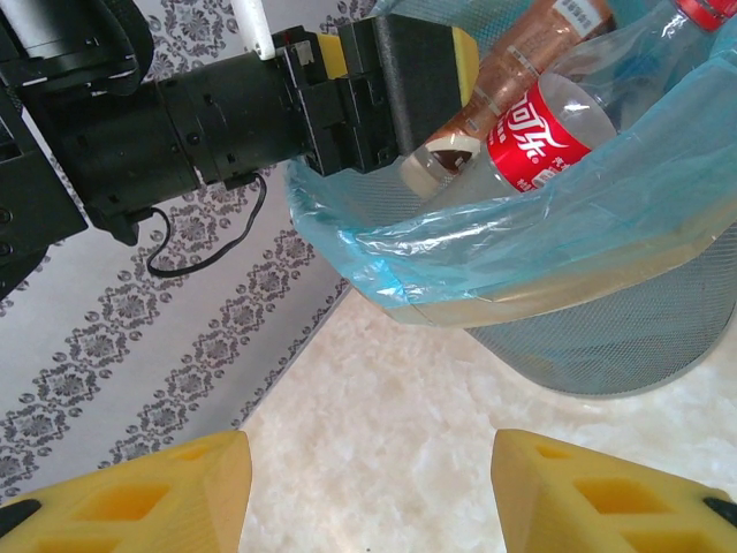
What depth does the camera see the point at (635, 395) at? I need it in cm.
about 36.5 centimeters
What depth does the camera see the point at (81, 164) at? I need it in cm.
about 17.5 centimeters
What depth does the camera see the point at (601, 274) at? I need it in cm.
about 18.4 centimeters
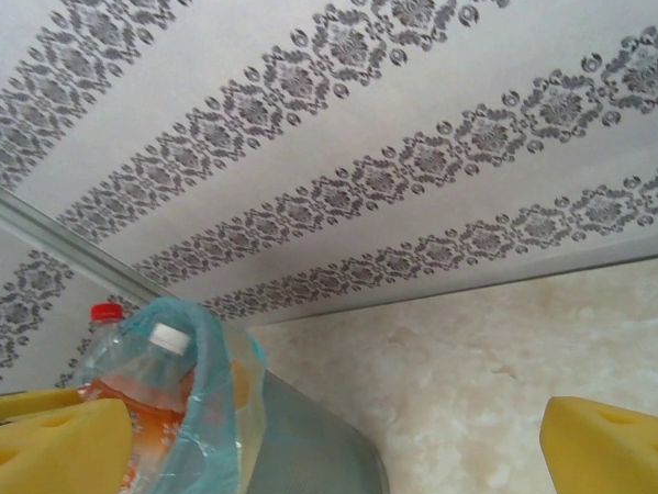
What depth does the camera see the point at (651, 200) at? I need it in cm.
about 39.7 centimeters
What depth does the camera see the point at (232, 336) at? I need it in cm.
about 33.5 centimeters
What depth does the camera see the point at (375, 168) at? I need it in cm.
about 44.8 centimeters
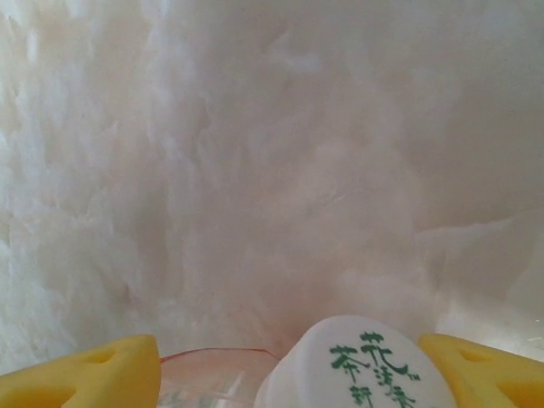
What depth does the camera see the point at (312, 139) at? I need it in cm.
about 12.3 centimeters
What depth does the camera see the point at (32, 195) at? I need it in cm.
about 25.6 centimeters
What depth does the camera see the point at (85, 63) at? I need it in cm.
about 18.9 centimeters
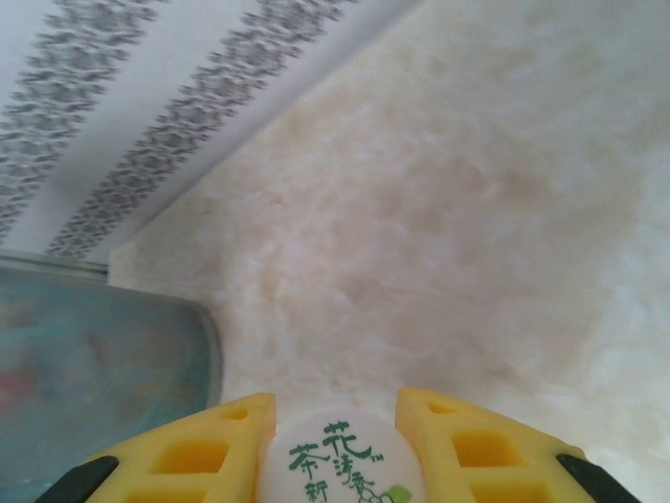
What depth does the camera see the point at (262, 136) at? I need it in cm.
about 52.8 centimeters
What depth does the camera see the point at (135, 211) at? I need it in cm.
about 68.9 centimeters
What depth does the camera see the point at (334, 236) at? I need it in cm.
about 40.9 centimeters
